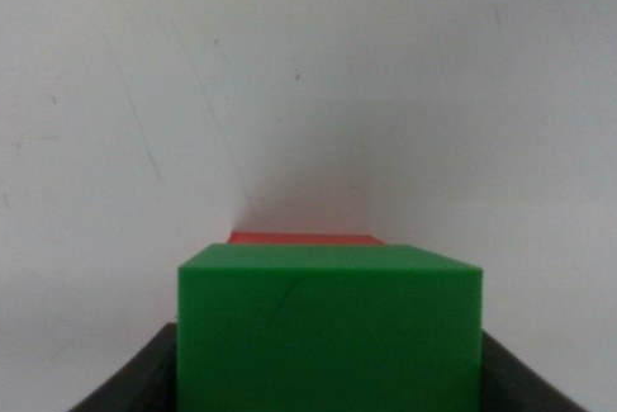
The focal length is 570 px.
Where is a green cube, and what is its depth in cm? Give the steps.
Location: (331, 330)
Opposite edges: (178, 347), (480, 347)
Span in the image = 480 - 178 = 302 px
Real span: about 5.4 cm
Distance = focal length * real span / span in the image = 570 * 5.4 / 302 = 10.2 cm
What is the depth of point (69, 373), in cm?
19.8
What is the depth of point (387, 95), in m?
0.20
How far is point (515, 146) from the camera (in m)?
0.20
